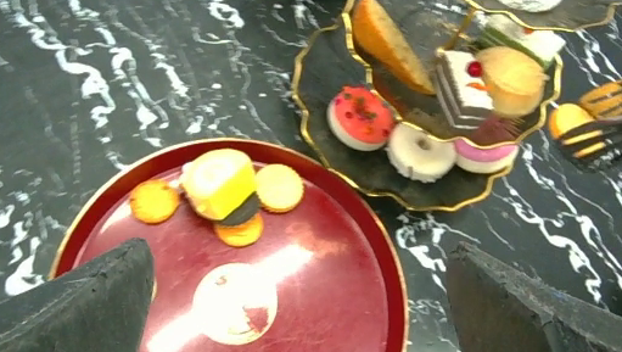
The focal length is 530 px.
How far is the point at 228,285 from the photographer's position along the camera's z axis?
1.520ft

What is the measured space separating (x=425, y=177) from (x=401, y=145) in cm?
4.0

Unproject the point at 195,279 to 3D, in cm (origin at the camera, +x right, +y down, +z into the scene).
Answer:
(-10.1, 9.0, 45.8)

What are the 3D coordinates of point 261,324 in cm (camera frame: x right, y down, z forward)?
(-4.3, 12.9, 45.6)

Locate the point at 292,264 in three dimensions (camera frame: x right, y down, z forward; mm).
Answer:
(-17, 82, 486)

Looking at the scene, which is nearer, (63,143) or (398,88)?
(398,88)

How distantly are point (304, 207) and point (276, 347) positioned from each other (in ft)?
0.44

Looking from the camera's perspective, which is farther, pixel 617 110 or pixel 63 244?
pixel 63 244

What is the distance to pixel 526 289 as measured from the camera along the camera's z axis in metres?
0.10

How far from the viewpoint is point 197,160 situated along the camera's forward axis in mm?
468

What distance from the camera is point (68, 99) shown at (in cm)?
50.5

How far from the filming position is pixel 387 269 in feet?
1.62

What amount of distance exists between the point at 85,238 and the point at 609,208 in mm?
559

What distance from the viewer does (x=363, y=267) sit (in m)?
0.50

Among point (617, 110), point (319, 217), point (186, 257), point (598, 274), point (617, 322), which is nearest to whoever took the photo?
point (617, 322)

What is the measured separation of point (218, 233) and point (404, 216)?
19.0 centimetres

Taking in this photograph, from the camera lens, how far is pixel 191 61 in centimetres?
55.7

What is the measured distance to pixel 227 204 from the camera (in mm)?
459

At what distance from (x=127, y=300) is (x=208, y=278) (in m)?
0.34

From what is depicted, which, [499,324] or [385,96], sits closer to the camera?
[499,324]

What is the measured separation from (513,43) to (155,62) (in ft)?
1.14

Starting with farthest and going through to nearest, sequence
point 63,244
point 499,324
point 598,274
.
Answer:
1. point 598,274
2. point 63,244
3. point 499,324

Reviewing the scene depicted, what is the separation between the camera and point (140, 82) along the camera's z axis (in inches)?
20.94
